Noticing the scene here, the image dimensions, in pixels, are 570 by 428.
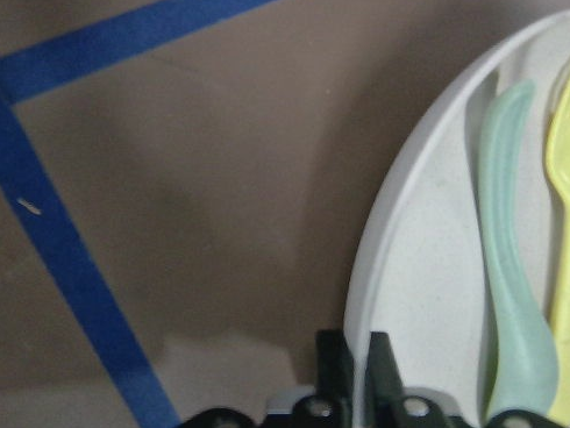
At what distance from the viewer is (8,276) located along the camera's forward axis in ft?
0.415

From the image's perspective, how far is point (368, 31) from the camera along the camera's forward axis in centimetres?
17.2

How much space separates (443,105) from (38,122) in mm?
113

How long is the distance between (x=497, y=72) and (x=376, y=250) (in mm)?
75

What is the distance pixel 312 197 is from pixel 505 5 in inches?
4.63

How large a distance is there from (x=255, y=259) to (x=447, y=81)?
0.328 ft

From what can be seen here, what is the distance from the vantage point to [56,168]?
0.128 metres

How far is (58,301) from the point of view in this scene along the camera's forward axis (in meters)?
0.134

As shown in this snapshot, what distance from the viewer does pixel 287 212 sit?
0.548ft

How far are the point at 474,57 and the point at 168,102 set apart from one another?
0.126 metres

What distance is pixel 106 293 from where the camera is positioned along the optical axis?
14.0 centimetres

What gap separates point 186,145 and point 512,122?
120 millimetres

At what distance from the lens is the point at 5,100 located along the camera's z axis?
0.120 m

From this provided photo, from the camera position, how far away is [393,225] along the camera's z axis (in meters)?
0.157

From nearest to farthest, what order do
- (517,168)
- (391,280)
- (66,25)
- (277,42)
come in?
(66,25)
(277,42)
(391,280)
(517,168)

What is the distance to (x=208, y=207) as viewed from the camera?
0.152m

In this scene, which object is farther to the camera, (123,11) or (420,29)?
(420,29)

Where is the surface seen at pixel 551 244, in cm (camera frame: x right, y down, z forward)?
(11.4, 1.3, 22.7)

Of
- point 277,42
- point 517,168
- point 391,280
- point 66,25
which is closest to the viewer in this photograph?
point 66,25

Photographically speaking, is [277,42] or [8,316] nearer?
[8,316]

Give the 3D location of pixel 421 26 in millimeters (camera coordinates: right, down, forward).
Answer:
(48, -66, 185)

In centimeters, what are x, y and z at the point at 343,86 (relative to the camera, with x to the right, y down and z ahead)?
(1.9, -4.1, 17.1)

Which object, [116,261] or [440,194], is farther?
[440,194]
